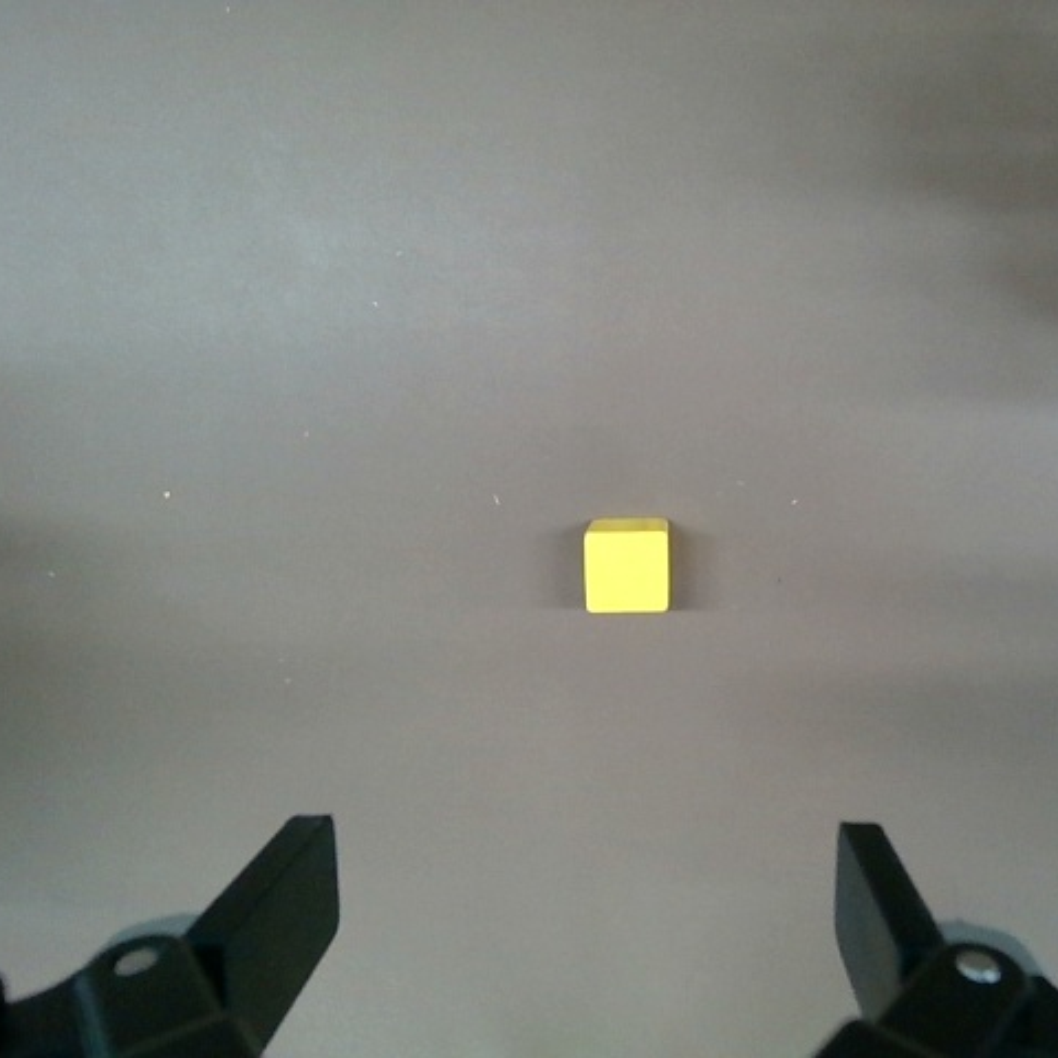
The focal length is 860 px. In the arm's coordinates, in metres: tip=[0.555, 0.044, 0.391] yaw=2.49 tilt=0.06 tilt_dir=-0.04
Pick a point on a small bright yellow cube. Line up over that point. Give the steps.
Small bright yellow cube: pixel (624, 549)
Going straight down, the gripper lands at: (657, 543)
Offset right in the image ≈ -0.020 m
Offset up in the image ≈ -0.004 m
Image right, in the arm's axes = (cos(yaw), sin(yaw)) = (cos(2.49), sin(2.49)) = (-0.795, 0.606)
Image up, in the arm's axes = (-sin(yaw), cos(yaw)) = (-0.606, -0.795)
Move = offset right × image right + offset up × image up = -0.020 × (-0.795, 0.606) + (-0.004) × (-0.606, -0.795) = (0.018, -0.009) m
Target = tip + move = (0.555, 0.044) + (0.018, -0.009) = (0.573, 0.035) m
Distance to move = √(0.018² + (-0.009)²) = 0.02012 m
Lined up to begin with (within 0.02 m)? 0.02012 ≥ 0.02, so no
